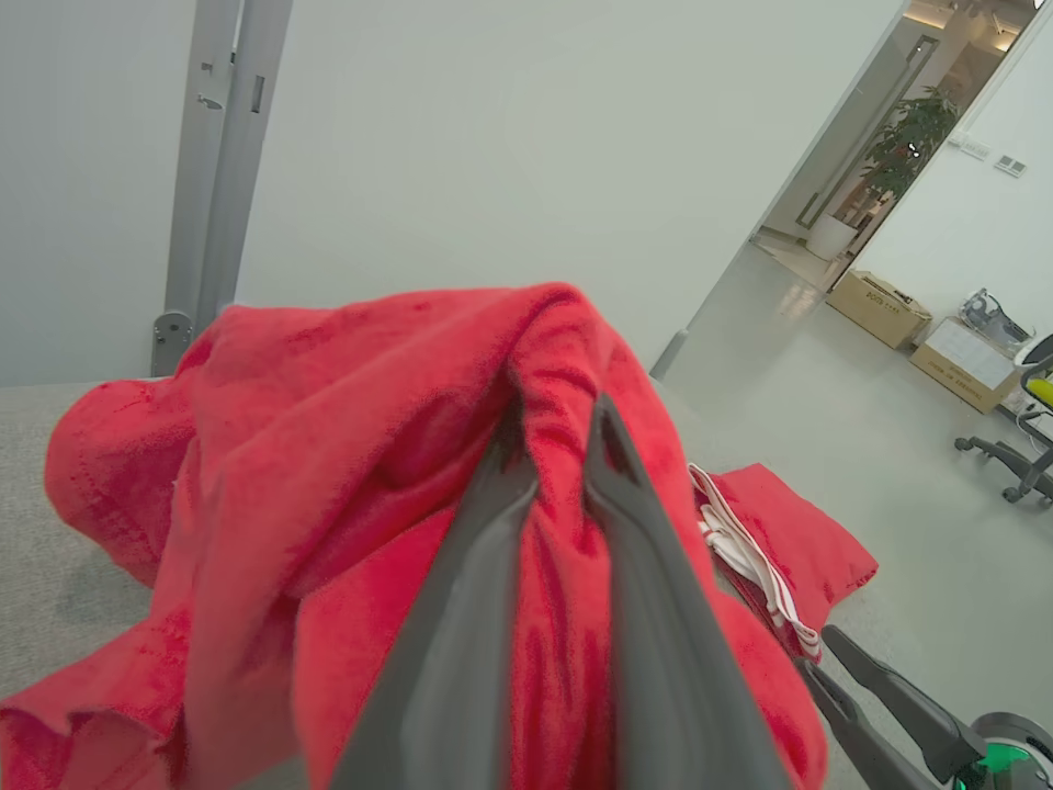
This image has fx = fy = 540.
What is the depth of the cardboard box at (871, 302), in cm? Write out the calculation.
True size ~ 52.2 cm
Edges: (841, 281), (916, 333)
Size in pixels = sqrt((916 - 841)**2 + (333 - 281)**2) = 91 px
Depth = focal length * true size / size in pixels = 540 * 52.2 / 91 = 309.8 cm
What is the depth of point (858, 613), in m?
0.530
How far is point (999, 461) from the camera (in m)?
2.454
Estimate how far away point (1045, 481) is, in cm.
212.0
